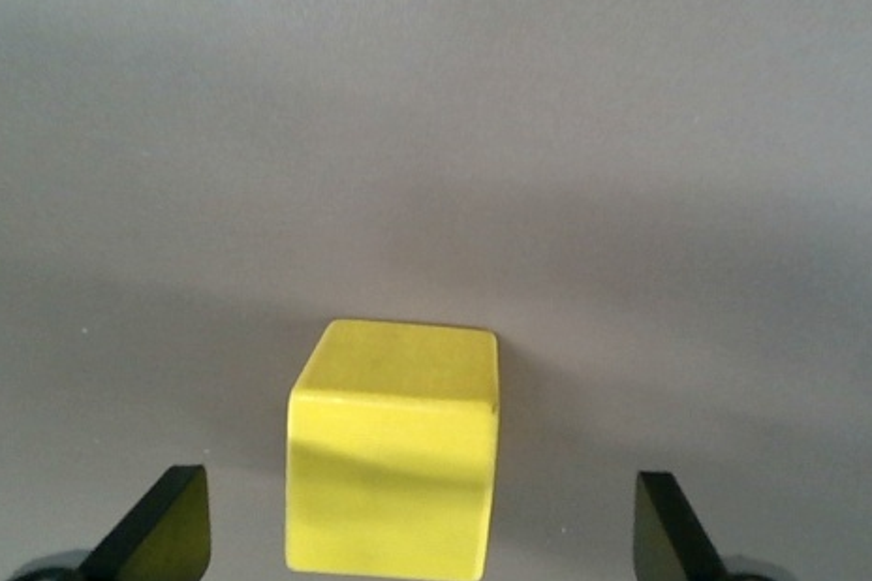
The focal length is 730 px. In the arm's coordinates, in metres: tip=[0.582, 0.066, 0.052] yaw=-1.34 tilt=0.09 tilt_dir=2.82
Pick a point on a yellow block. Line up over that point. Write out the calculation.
Yellow block: pixel (393, 476)
Spot straight below the gripper: (432, 469)
Error right in the picture ≈ -0.009 m
Error up in the picture ≈ -0.002 m
Picture right, in the arm's axes = (cos(yaw), sin(yaw)) = (cos(-1.34), sin(-1.34)) = (0.229, -0.973)
Picture up, in the arm's axes = (-sin(yaw), cos(yaw)) = (0.973, 0.229)
Move = error right × picture right + error up × picture up = -0.009 × (0.229, -0.973) + (-0.002) × (0.973, 0.229) = (-0.004, 0.008) m
New position = tip + move = (0.582, 0.066) + (-0.004, 0.008) = (0.578, 0.074) m
Length of the move = √((-0.004)² + 0.008²) = 0.009 m
Lined up already (within 0.02 m)? 0.009 < 0.02, so yes
